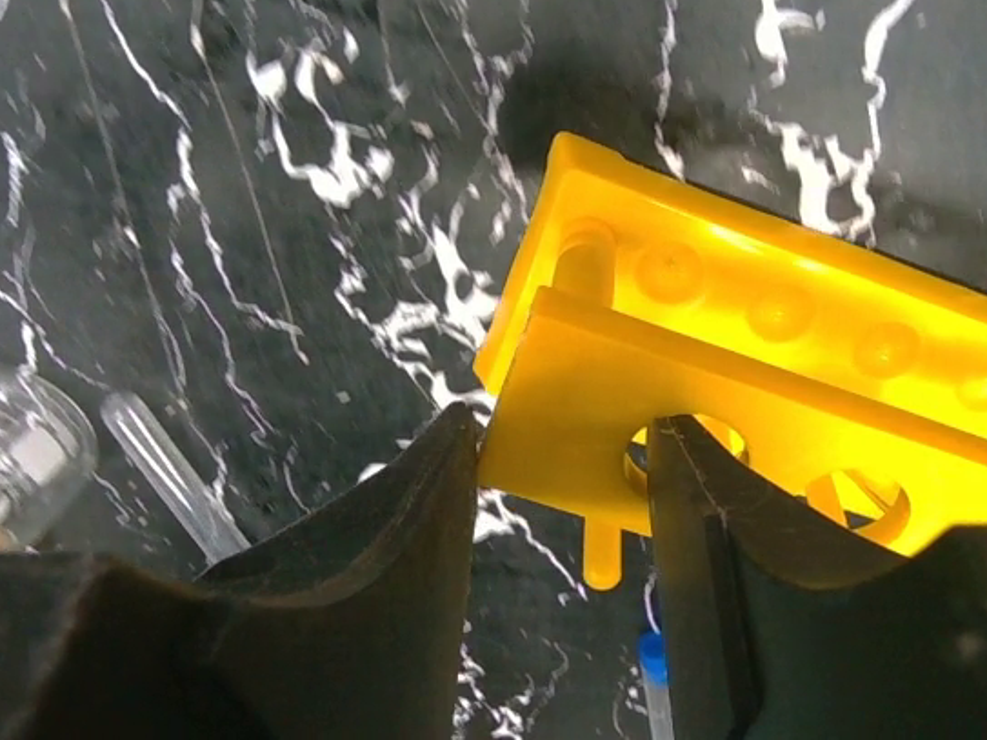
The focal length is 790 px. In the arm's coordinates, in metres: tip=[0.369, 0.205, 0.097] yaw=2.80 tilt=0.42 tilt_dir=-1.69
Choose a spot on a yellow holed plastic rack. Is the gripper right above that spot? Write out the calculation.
Yellow holed plastic rack: at (877, 368)
Where the gripper would land: (534, 404)
Error right in the picture ~ 0.069 m
Error up in the picture ~ -0.002 m
Picture right, in the arm's axes = (cos(yaw), sin(yaw)) = (cos(2.80), sin(2.80)) = (-0.942, 0.335)
Picture up, in the arm's axes = (-sin(yaw), cos(yaw)) = (-0.335, -0.942)
Move = error right * picture right + error up * picture up = 0.069 * (-0.942, 0.335) + (-0.002) * (-0.335, -0.942) = (-0.064, 0.025) m
New position = tip + move = (0.369, 0.205) + (-0.064, 0.025) = (0.305, 0.230) m
Distance to move = sqrt((-0.064)**2 + 0.025**2) = 0.069 m
Lined up (within 0.02 m)? 0.069 >= 0.02, so no
